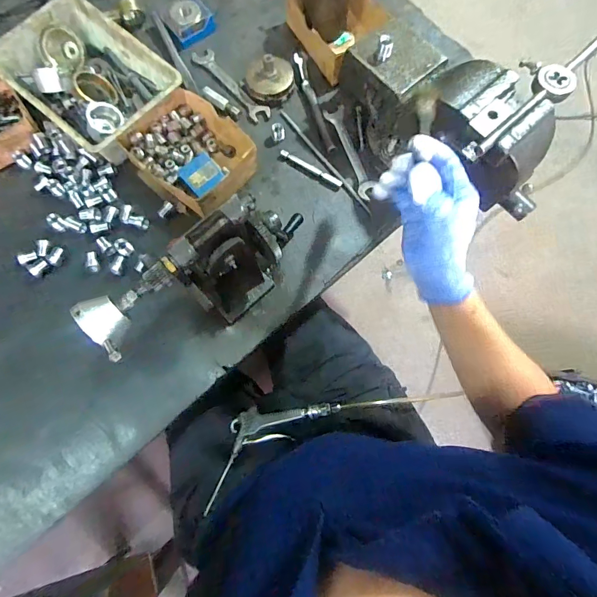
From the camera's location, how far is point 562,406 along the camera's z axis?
37.3cm

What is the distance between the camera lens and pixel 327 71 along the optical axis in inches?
23.91

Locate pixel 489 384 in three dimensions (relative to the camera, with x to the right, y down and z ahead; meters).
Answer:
(0.200, 0.091, 0.399)

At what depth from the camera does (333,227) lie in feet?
1.868

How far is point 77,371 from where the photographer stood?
0.506 meters

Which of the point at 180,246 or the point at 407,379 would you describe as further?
the point at 407,379

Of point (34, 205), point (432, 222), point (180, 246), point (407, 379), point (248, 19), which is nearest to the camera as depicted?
point (432, 222)

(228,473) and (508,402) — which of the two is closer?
(508,402)

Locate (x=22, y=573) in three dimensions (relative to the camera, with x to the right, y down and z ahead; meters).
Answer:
(-0.613, 0.611, 0.844)

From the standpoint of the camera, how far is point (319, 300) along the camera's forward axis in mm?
684

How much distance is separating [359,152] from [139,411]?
19.44 inches

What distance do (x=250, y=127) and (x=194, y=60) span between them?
160 millimetres

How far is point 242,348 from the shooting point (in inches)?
20.34

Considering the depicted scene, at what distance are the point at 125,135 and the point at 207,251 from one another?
28.5cm

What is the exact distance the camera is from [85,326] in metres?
0.331

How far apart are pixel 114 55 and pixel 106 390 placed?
1.678 feet

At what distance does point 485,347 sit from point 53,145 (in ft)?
2.144

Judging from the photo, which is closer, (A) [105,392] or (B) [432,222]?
(B) [432,222]

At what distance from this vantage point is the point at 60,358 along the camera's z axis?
0.509 metres

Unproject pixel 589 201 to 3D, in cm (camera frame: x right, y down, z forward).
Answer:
(95.8, -31.9, 125.1)

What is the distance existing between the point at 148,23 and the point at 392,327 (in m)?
0.904

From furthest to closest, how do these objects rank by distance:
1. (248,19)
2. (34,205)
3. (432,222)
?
(248,19) > (34,205) > (432,222)

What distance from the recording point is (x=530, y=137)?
44.8cm
